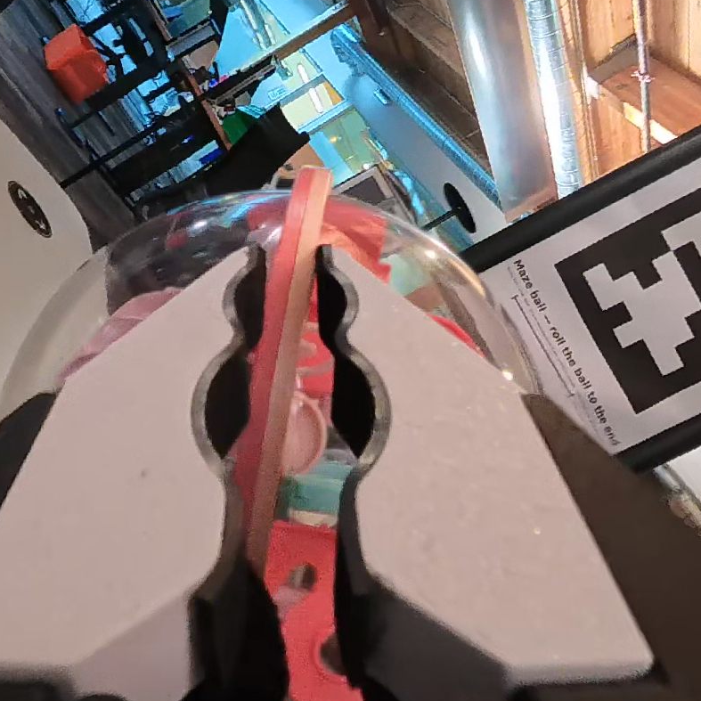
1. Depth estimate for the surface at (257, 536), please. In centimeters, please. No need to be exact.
Maybe 13 cm.
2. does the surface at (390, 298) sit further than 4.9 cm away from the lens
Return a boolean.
true
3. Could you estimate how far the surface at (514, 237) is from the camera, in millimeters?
Roughly 648 mm.
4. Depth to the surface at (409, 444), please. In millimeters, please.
It's roughly 87 mm from the lens.
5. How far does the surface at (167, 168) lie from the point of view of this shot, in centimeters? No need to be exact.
I'd estimate 416 cm.
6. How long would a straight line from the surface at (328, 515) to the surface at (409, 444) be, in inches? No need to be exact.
It's about 2 in.
